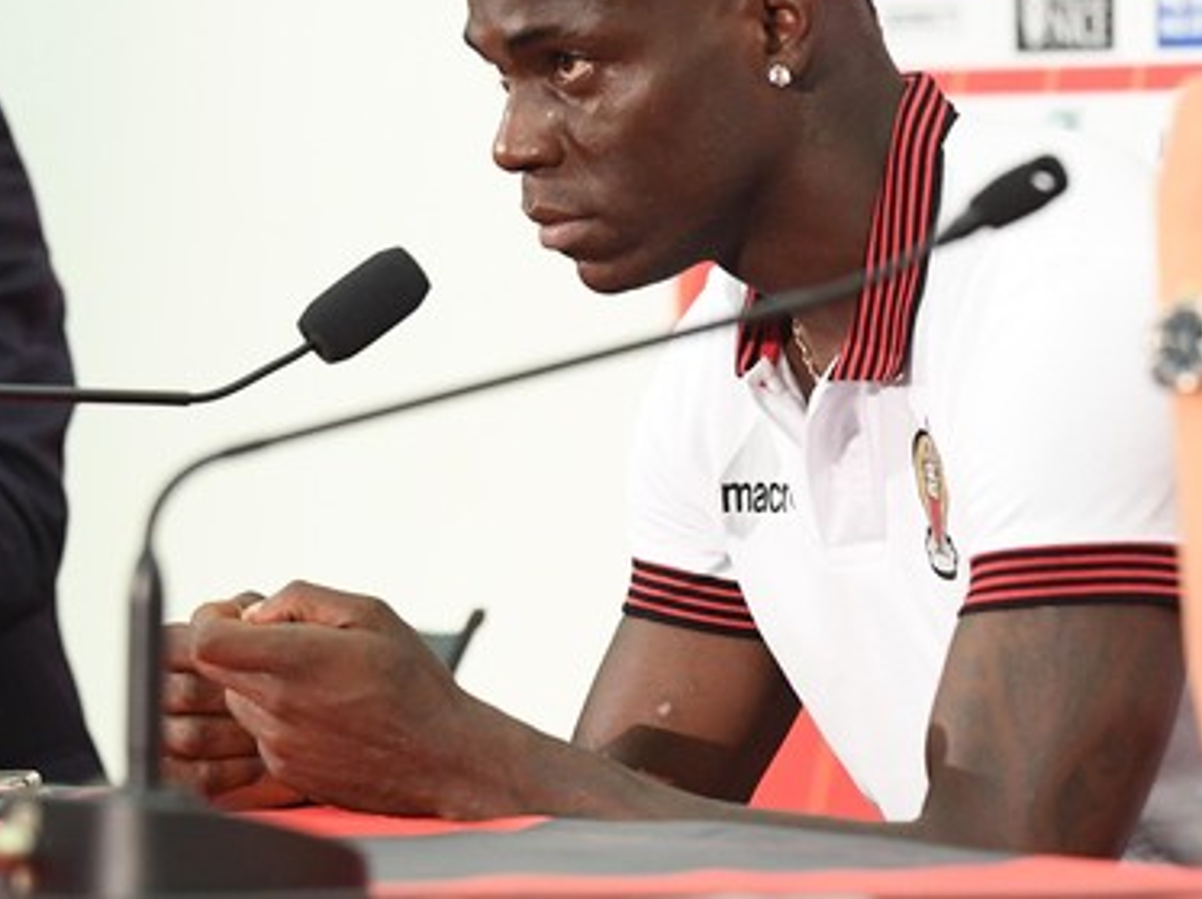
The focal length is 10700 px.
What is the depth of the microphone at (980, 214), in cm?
446.3
